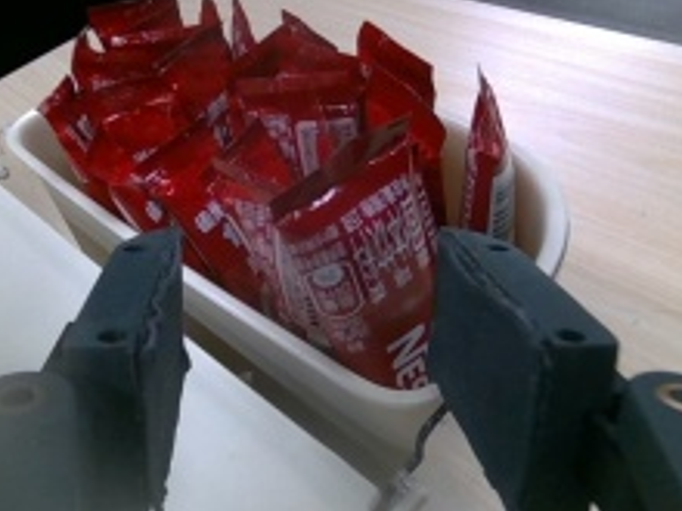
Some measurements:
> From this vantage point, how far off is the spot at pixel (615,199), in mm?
about 346 millimeters
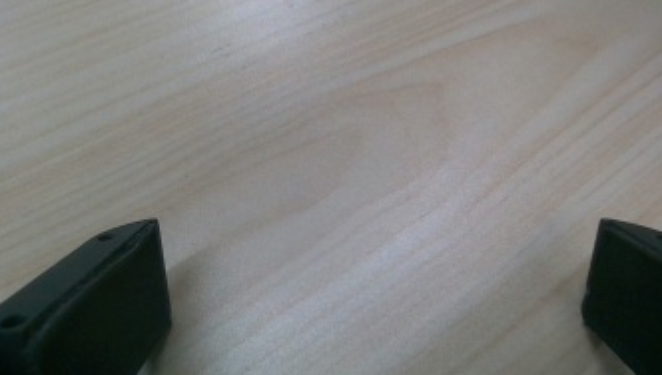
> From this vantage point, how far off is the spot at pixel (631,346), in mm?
about 76 millimeters
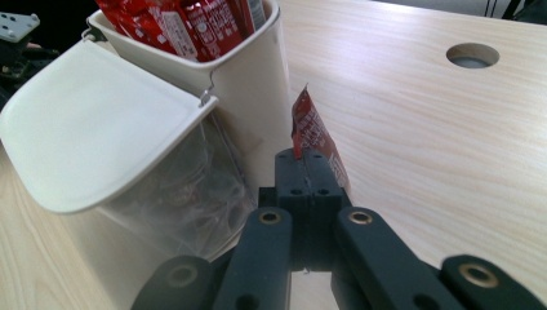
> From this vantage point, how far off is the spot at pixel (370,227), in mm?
about 68 millimeters
